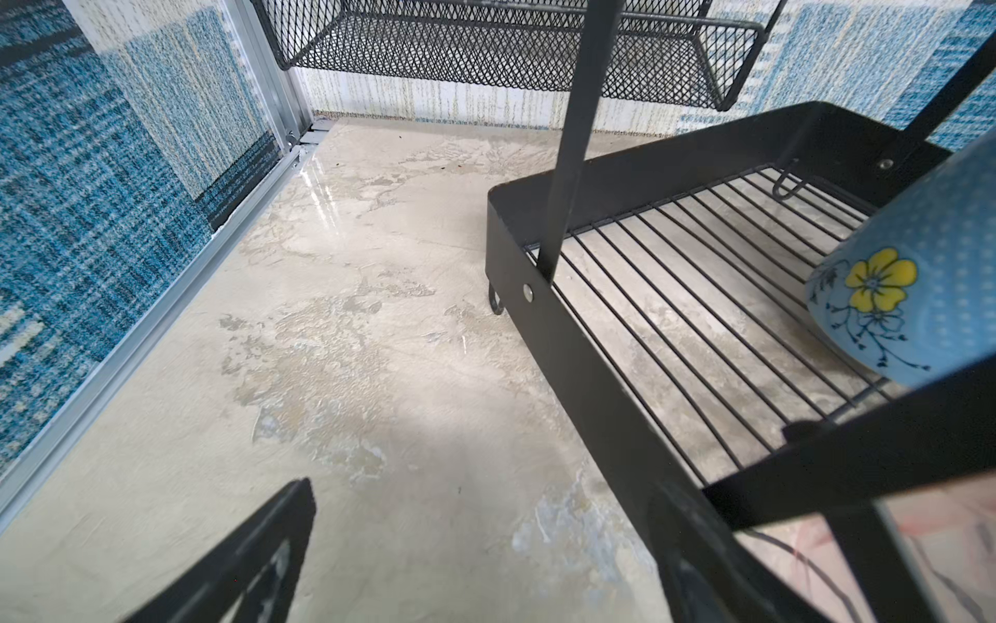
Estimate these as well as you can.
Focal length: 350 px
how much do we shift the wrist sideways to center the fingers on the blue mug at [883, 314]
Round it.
7 in to the right, approximately.

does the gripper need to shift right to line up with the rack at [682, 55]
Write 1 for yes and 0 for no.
1

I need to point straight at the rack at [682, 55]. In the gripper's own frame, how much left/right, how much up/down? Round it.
It's 6 in to the right and 5 in up.

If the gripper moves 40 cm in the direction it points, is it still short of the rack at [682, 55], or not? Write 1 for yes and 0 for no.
0

